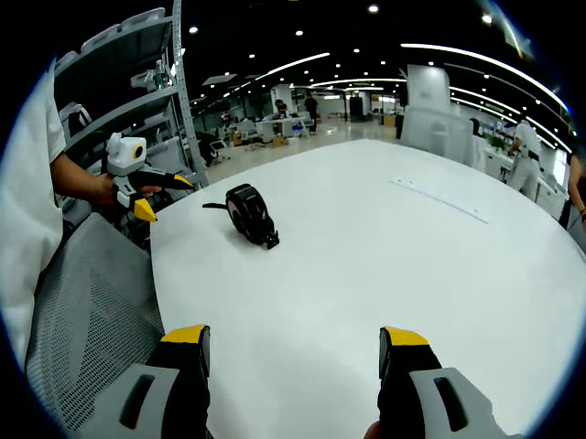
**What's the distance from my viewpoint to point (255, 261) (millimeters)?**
Roughly 278 millimeters

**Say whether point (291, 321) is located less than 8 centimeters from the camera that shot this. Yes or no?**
No

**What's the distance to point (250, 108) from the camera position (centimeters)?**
Roughly 529.9 centimeters

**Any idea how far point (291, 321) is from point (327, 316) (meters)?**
Roughly 0.038 meters

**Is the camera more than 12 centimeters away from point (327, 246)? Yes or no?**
Yes

